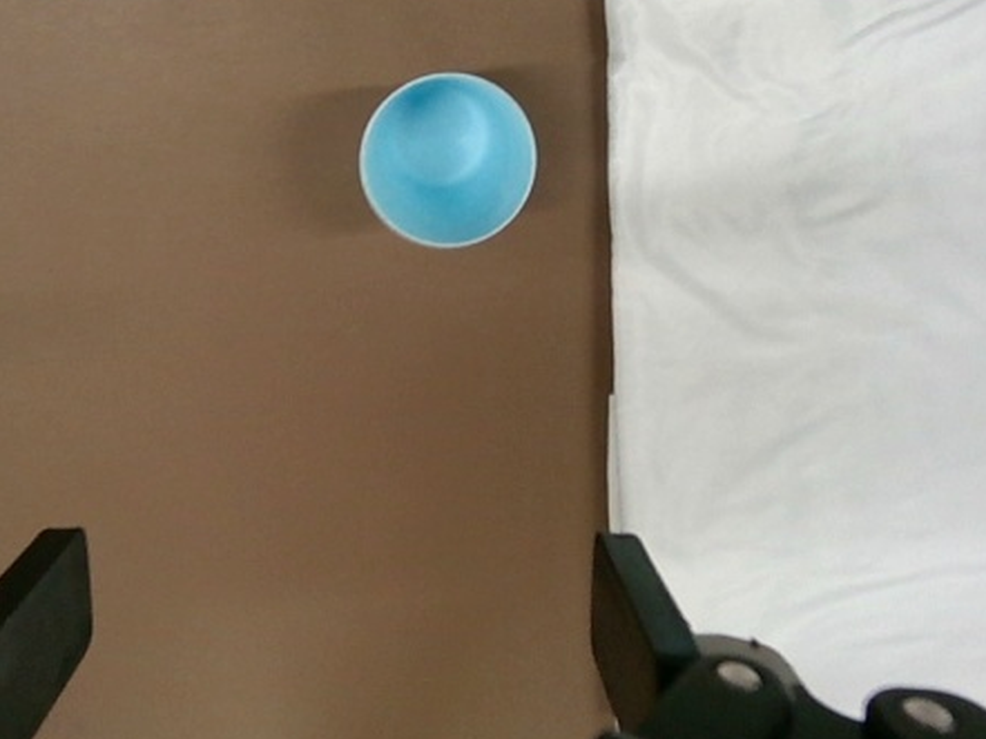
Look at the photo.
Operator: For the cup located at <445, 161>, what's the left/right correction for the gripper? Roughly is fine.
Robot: right 36 millimeters
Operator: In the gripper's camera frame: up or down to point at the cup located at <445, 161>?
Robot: up
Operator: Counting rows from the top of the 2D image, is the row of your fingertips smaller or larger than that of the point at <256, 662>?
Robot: smaller
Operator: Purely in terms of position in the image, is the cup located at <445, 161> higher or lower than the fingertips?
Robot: higher
